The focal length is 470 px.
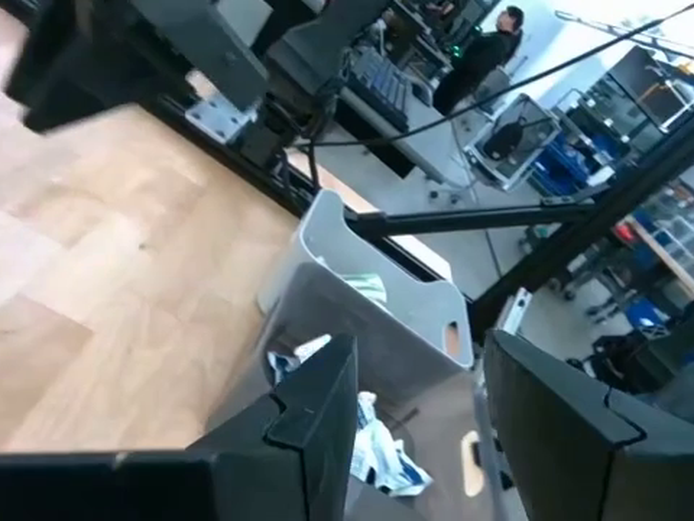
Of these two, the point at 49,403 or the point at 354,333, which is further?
the point at 354,333

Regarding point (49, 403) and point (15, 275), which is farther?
point (15, 275)

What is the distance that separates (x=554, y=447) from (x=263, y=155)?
1.669 ft

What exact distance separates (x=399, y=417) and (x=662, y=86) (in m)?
4.906

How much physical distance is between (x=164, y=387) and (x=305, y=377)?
10.02 inches

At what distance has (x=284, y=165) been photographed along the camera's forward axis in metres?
0.571

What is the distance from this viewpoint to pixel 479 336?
0.621m

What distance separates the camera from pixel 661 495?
0.047 metres

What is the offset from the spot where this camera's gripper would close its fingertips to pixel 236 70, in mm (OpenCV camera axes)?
(-61, -98, 86)

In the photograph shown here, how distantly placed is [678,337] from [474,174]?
3.566 metres

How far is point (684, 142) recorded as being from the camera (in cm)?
48.3

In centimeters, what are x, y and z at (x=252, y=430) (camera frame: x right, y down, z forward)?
(-1.3, 2.3, 6.4)

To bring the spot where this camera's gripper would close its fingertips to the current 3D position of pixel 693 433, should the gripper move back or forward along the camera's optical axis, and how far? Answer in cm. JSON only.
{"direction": "back", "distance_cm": 5.1}

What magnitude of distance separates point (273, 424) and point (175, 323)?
0.990ft

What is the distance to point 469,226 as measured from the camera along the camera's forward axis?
1.818 feet

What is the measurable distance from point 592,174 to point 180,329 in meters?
4.859

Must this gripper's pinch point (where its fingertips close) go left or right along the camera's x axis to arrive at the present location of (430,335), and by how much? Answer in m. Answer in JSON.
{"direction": "right", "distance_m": 0.071}

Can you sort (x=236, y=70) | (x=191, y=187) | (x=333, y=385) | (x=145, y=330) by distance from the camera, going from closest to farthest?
(x=333, y=385), (x=236, y=70), (x=145, y=330), (x=191, y=187)

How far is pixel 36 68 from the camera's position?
247 millimetres

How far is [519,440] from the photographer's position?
0.275 ft

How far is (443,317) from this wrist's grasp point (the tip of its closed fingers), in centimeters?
39.7

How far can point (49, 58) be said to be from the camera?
9.72 inches

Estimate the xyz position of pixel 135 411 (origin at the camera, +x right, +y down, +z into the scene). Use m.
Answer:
(-0.124, 0.089, 0.280)

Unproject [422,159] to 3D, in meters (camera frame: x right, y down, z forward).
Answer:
(0.150, -0.197, 0.912)

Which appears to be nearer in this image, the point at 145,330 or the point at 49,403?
the point at 49,403

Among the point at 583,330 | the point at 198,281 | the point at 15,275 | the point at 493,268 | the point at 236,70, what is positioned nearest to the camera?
the point at 236,70

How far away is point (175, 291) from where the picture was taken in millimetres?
364
